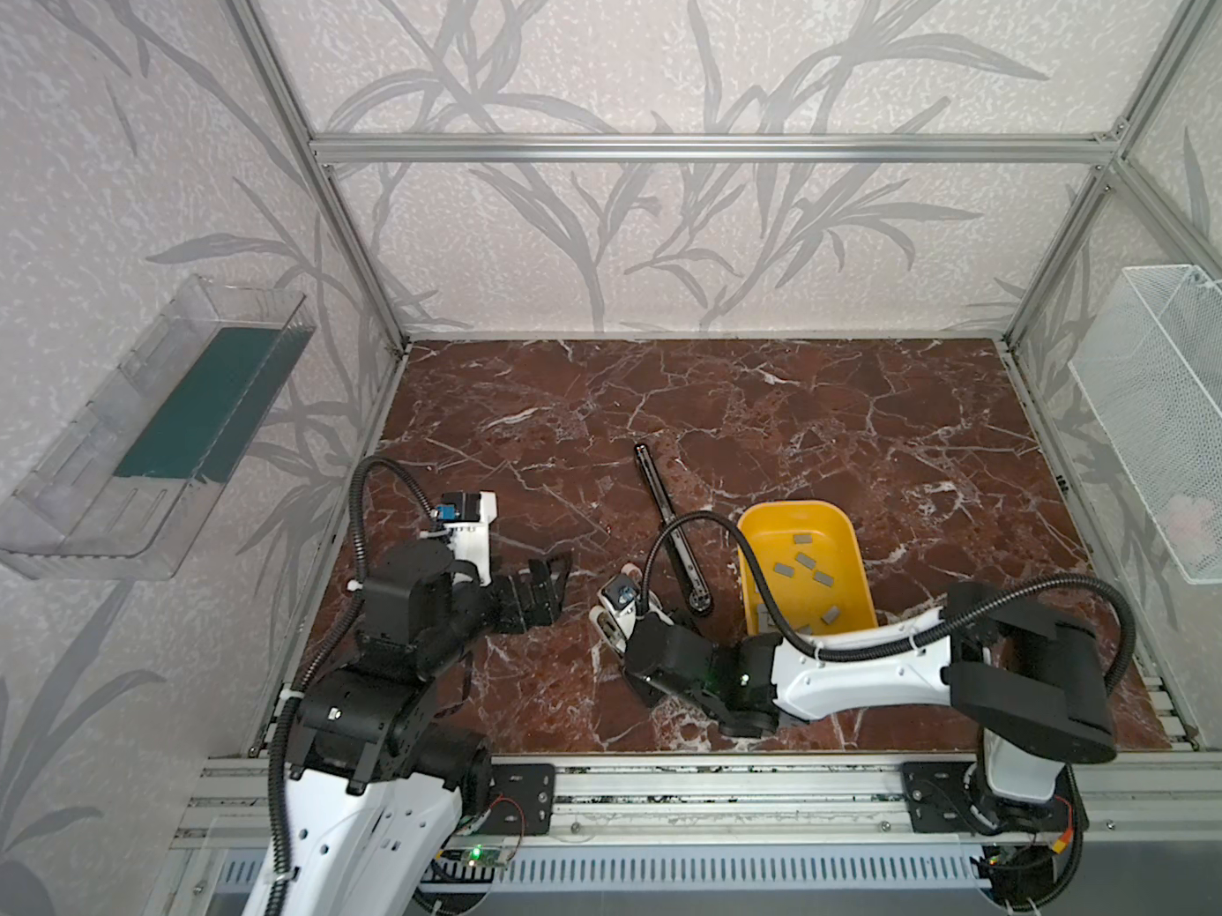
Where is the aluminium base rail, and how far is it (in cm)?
(520, 793), 74.7 cm
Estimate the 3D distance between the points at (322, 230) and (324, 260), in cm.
4.7
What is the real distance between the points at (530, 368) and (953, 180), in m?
0.790
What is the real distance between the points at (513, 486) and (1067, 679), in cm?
79.3
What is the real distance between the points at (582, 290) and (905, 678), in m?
0.889
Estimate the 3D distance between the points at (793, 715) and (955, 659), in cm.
18.1
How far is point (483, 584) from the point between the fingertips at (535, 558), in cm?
10.5
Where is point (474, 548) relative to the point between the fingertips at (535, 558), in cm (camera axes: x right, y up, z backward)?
-3.9, 3.3, 9.4
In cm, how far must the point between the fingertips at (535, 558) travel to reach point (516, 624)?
10.8
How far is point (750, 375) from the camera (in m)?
1.183
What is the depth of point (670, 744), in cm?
79.8
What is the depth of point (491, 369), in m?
1.193
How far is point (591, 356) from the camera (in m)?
1.215
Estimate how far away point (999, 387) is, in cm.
116.8
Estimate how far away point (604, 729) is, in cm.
80.8
